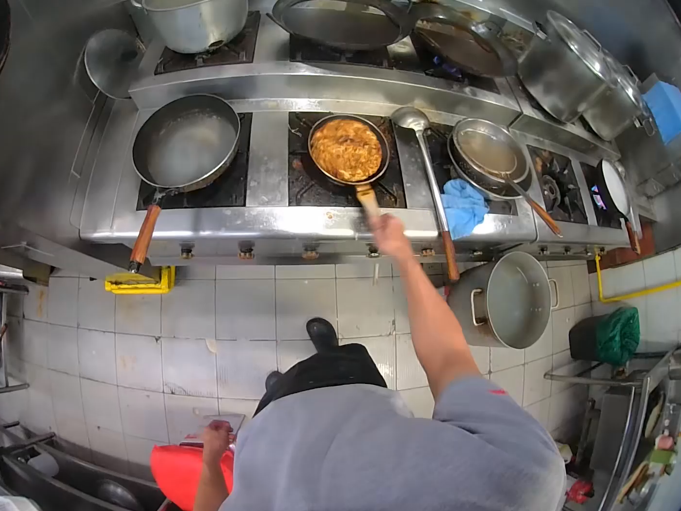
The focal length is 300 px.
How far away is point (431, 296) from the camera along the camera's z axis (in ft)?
1.620

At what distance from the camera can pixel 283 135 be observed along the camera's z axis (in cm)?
74.4

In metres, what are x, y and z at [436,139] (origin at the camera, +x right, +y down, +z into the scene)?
(0.297, -0.344, 0.821)

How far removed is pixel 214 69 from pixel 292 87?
0.237 metres

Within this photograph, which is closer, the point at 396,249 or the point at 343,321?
the point at 396,249

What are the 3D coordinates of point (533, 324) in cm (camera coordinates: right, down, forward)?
(69.9, 24.3, 88.4)

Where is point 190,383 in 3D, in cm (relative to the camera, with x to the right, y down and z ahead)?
(-69.2, 61.3, 118.6)

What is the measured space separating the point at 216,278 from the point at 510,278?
4.335 feet

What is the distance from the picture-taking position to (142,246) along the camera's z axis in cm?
46.3

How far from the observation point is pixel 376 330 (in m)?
1.422

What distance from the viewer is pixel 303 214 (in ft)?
5.063

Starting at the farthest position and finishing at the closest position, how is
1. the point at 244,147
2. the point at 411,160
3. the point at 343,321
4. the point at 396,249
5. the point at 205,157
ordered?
1. the point at 343,321
2. the point at 411,160
3. the point at 244,147
4. the point at 205,157
5. the point at 396,249

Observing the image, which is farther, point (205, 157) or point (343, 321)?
point (343, 321)

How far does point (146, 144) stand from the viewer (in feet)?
1.920

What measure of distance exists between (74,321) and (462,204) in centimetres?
183.8

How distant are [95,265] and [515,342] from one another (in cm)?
177.7

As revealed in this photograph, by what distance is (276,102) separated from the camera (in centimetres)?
76.6

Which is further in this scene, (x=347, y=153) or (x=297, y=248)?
(x=297, y=248)

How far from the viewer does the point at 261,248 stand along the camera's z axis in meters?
0.826

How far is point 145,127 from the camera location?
0.575 metres

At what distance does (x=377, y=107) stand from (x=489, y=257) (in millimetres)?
672

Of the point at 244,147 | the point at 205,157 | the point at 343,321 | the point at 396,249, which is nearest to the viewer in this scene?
the point at 396,249

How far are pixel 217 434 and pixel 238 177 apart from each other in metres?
0.634
